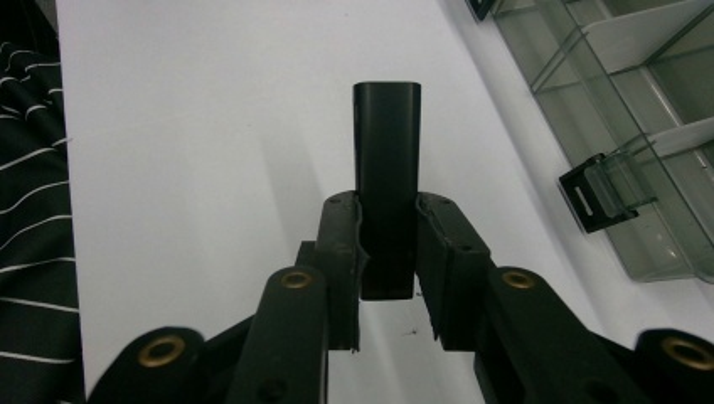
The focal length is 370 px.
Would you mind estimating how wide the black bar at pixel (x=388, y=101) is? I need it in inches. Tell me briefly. Best guess: 0.6 inches.
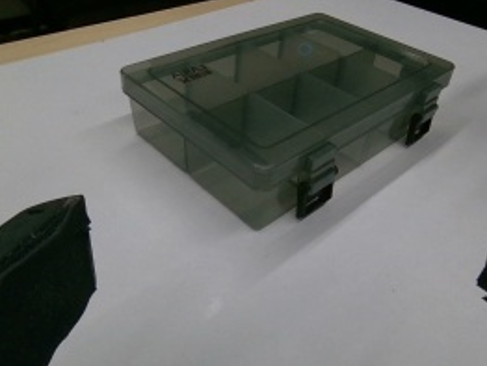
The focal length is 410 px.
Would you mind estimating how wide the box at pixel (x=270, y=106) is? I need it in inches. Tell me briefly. Best guess: 8.3 inches.
